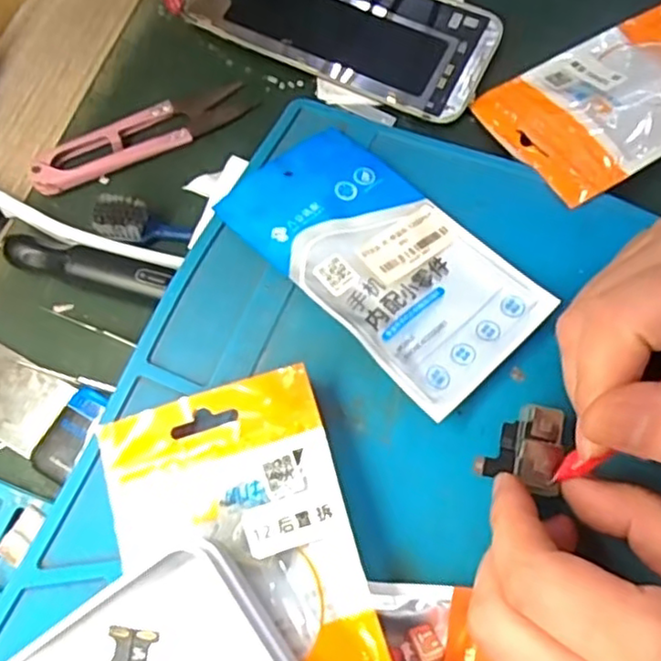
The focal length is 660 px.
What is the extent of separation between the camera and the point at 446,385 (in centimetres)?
23.6

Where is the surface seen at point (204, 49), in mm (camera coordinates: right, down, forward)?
(-60, -134, 316)

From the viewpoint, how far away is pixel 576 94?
11.87 inches

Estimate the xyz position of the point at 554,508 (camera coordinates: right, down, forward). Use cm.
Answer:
(7.7, 6.1, 22.8)

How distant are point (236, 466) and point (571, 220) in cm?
16.9

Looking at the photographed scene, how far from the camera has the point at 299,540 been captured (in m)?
0.209

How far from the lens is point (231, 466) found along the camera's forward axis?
8.62 inches

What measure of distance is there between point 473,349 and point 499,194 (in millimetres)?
76

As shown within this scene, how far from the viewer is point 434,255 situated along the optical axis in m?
0.261

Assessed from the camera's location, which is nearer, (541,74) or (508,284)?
(508,284)

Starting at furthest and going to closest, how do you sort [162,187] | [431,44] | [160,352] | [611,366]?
[431,44] > [162,187] > [160,352] > [611,366]

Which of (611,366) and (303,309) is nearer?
(611,366)

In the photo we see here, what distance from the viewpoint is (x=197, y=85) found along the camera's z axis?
0.307 metres

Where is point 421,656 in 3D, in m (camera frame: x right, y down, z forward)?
(0.028, 0.102, 0.207)

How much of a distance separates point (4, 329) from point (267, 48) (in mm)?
174

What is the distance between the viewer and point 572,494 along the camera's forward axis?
0.221 meters

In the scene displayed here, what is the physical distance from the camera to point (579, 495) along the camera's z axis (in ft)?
0.721

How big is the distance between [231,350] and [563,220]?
0.147 metres

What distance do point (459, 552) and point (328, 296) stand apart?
0.333 ft

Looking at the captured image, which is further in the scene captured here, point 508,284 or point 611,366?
point 508,284

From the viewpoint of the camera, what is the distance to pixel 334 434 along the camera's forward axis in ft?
0.780

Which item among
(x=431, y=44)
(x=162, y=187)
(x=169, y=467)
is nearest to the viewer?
(x=169, y=467)

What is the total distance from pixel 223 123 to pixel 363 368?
0.446ft
